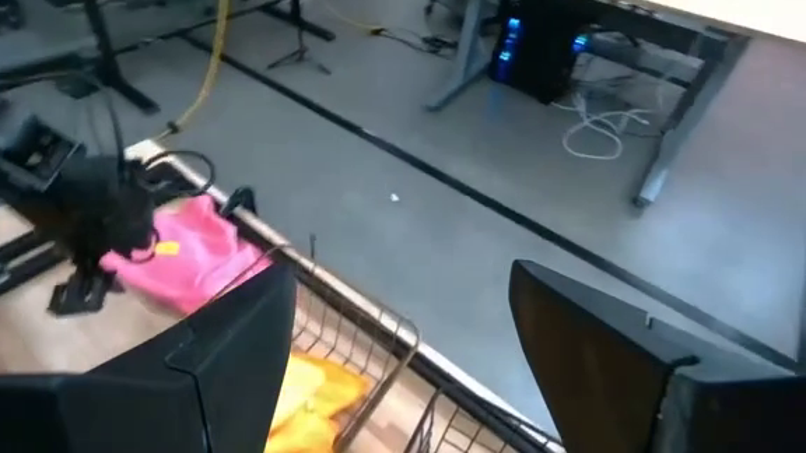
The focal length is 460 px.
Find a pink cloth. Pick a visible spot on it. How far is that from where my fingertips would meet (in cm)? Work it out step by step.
Where the fingertips would meet: at (413, 279), depth ~ 10.9 cm
Pink cloth: at (185, 277), depth ~ 66.2 cm
Forward = object depth - fingertip depth = 66.2 - 10.9 = 55.3 cm
Right of the fingertips ~ -27.7 cm
Down from the fingertips ~ 9.2 cm
Total distance = sqrt(forward**2 + right**2 + down**2) = sqrt(55.3**2 + (-27.7)**2 + 9.2**2) = 62.5 cm
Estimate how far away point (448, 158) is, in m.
2.375
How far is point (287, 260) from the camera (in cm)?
71.2
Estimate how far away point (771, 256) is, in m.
2.010
